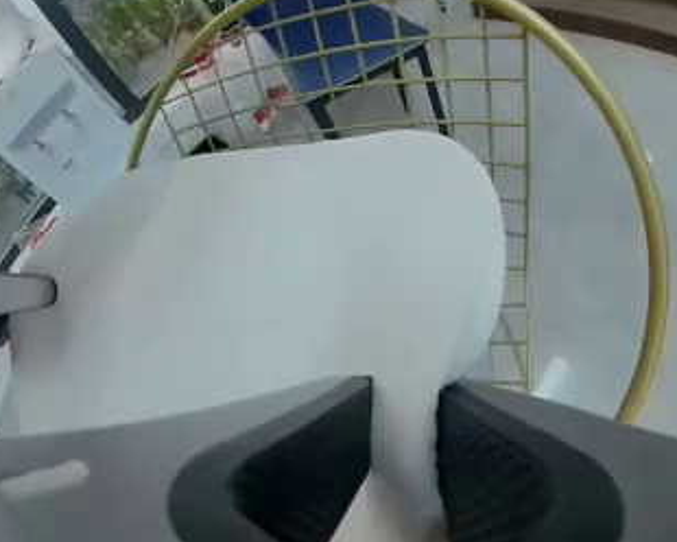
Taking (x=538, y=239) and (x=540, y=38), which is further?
(x=538, y=239)

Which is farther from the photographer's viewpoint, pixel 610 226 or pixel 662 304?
pixel 610 226

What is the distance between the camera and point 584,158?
2.475 ft

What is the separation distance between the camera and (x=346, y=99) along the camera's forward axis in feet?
4.397

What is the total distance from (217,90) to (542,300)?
120.0 cm

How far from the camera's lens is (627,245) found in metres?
0.612

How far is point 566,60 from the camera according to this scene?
144 millimetres

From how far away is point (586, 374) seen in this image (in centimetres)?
56.7

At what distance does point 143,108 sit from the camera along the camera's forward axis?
129.8 cm

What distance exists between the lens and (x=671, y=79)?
69.0 cm

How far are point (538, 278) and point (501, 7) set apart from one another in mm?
689

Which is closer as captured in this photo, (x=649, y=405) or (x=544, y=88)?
(x=649, y=405)

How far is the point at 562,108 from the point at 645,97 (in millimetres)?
321

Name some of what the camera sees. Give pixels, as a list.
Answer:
- cushion [252,285]

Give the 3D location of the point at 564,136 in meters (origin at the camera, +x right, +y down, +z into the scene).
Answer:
(0.694, -0.409, 0.812)

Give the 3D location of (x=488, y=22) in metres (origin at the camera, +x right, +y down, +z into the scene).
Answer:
(0.702, -1.224, 1.236)

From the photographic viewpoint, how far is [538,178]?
0.800 metres

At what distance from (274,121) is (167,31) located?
28.92 inches
